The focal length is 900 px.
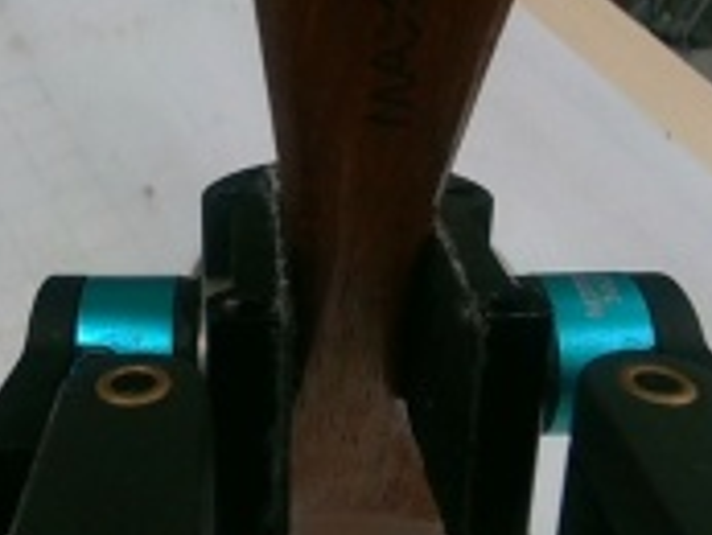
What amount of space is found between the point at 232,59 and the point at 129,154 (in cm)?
8.5

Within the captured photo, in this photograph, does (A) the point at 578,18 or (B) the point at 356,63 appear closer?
(B) the point at 356,63

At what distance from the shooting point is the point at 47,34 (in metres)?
0.46

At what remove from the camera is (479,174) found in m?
0.44

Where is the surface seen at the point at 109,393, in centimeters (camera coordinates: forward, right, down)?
(6.6, -1.8, 0.9)

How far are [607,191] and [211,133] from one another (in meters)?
0.19

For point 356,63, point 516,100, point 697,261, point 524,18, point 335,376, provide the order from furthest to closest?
point 524,18, point 516,100, point 697,261, point 335,376, point 356,63

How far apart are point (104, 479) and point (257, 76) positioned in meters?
0.42

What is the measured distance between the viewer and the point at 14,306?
1.197 ft

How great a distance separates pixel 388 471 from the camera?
106 mm

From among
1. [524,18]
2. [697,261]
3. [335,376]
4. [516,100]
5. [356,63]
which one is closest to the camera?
[356,63]

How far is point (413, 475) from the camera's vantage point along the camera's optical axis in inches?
4.23

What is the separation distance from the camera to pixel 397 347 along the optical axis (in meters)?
0.10

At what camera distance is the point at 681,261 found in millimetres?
423

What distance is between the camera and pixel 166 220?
0.40m

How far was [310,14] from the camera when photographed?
6.8 cm

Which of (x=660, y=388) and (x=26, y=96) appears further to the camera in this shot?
(x=26, y=96)

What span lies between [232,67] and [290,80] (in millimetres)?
405

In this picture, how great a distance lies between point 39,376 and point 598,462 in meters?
0.05

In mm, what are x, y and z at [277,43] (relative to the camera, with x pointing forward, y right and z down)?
(71, -6, -18)

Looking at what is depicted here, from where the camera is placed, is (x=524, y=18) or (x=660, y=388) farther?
(x=524, y=18)

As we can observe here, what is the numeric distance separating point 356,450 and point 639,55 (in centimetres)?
45.2

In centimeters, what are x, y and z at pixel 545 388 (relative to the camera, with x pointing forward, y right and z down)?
(8.2, 1.6, 1.1)
